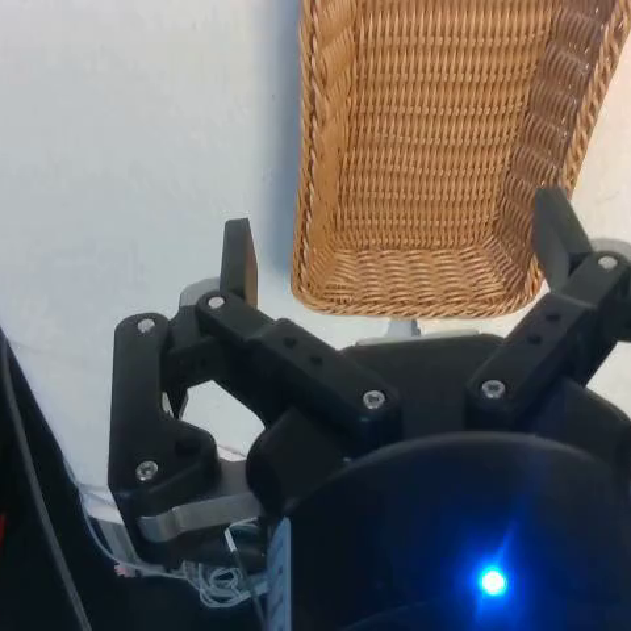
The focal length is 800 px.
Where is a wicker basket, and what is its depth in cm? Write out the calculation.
Position in the image: (446, 108)
Edge pixels: (303, 150), (581, 161)
Size in pixels = √((581 − 303)² + (161 − 150)²) = 278 px
Real size ≈ 18.5 cm
Distance = focal length × real size / size in pixels = 800 × 18.5 / 278 = 53.2 cm
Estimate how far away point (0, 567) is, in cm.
131.6
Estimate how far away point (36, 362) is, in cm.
77.1
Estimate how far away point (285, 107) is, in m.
0.573
